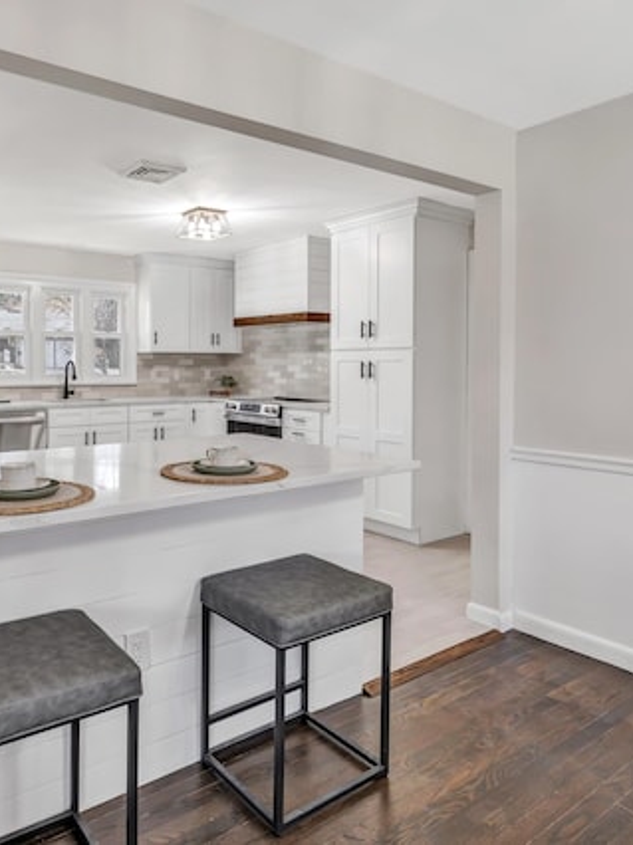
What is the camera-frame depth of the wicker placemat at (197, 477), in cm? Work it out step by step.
Edge pixels: (159, 473), (287, 474)
Actual size across the view ~ 39.6 cm
Apparent size = sqrt((287 - 159)**2 + (474 - 473)**2) = 128 px
Focal length ~ 670 px
Depth = focal length * actual size / apparent size = 670 * 39.6 / 128 = 207.3 cm
